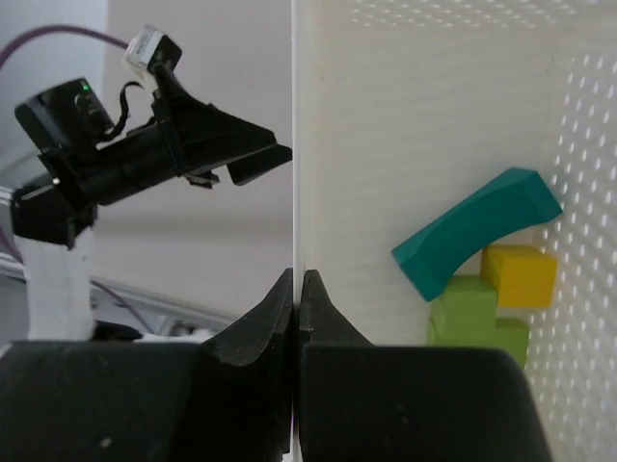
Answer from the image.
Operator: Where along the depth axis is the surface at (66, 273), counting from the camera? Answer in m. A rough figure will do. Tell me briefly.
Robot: It's roughly 0.43 metres from the lens.
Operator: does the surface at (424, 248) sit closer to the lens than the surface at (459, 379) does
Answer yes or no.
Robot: no
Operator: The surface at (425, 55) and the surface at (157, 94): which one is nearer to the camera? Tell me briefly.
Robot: The surface at (425, 55) is closest.
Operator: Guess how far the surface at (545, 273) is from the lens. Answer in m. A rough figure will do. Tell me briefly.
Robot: 0.19 metres.
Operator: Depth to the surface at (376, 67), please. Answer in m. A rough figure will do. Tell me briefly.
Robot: 0.18 metres, roughly.
